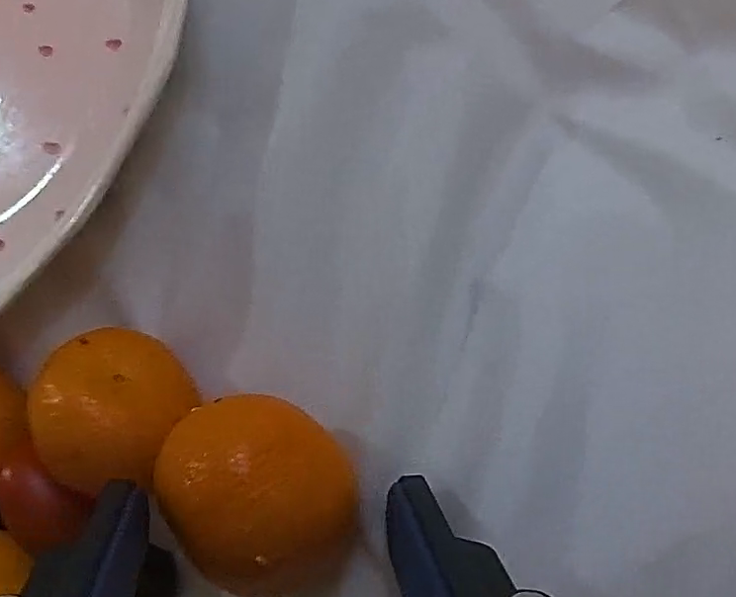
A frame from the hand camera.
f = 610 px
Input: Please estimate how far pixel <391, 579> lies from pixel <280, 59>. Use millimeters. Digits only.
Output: 125
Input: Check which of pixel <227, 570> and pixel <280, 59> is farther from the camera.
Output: pixel <280, 59>
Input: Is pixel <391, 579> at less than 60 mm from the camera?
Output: No
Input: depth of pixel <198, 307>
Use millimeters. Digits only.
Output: 149
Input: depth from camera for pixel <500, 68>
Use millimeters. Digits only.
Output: 137
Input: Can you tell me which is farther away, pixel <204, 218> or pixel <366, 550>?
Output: pixel <204, 218>
